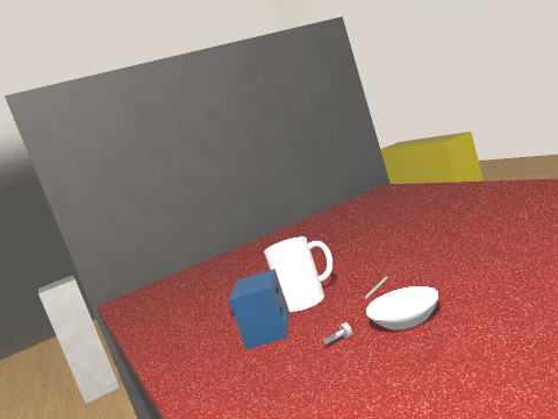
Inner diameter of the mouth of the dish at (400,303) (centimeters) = 9.5
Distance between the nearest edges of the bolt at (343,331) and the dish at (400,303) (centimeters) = 2.7
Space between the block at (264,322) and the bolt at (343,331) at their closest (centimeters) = 8.9
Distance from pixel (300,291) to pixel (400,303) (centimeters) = 17.8
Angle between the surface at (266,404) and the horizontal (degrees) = 0
